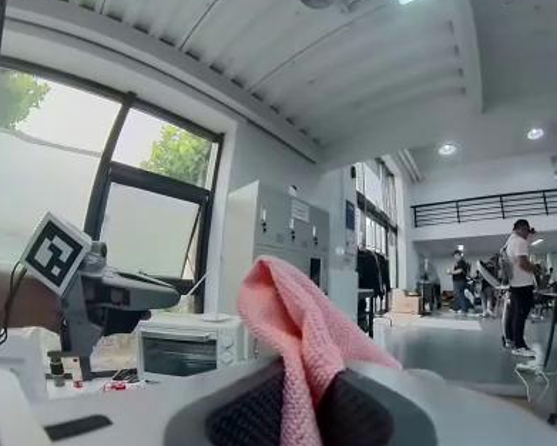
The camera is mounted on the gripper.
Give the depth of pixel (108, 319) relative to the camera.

about 24.1 cm

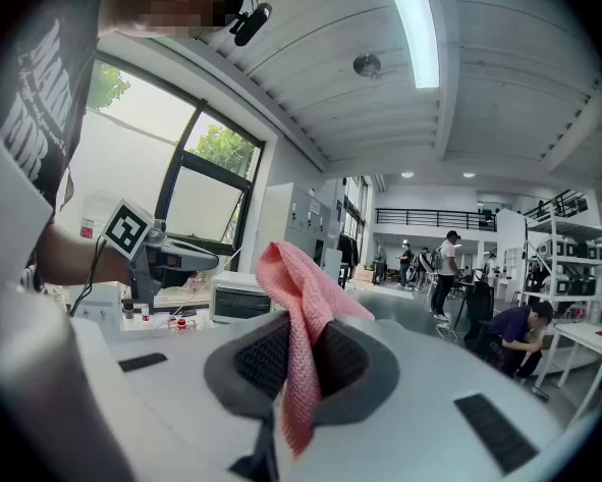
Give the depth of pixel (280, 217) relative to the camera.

about 145.3 cm

